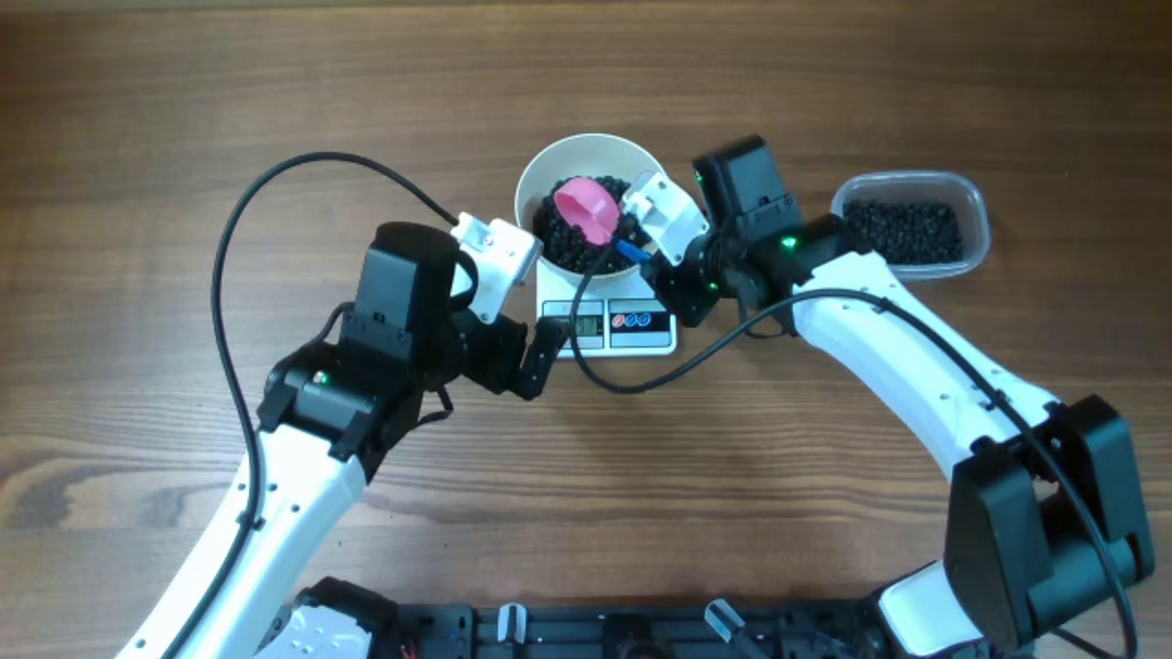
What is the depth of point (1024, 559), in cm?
43.3
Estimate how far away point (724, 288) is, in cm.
70.9
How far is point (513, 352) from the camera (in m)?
0.654
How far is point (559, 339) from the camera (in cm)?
66.4
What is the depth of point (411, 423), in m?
0.555
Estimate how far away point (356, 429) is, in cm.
49.8
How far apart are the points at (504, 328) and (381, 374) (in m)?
0.143
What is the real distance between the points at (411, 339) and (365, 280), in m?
0.048
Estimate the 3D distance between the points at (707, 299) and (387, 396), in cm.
35.0
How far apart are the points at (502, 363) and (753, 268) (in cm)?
20.8
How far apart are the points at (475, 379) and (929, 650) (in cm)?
40.9
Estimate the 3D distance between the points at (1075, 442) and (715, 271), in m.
0.319
